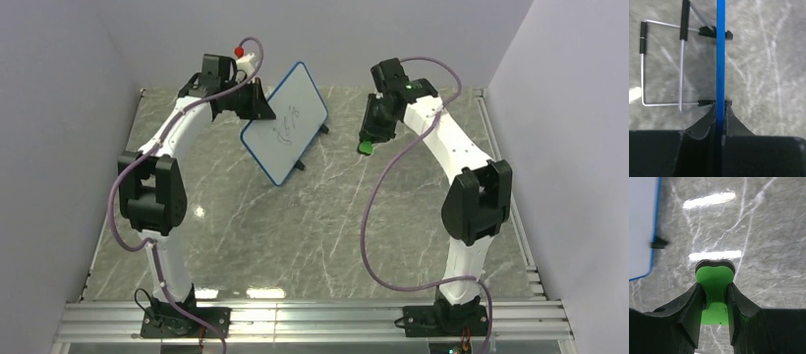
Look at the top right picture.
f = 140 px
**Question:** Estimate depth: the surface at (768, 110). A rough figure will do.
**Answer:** About 15 inches

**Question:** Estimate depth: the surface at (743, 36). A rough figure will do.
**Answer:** About 14 inches

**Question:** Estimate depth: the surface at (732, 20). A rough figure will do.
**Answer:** About 13 inches

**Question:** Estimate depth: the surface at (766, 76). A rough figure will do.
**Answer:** About 15 inches

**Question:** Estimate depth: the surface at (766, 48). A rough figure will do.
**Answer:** About 15 inches

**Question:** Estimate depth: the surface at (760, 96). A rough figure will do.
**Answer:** About 15 inches

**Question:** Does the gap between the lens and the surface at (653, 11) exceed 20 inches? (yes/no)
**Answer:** No

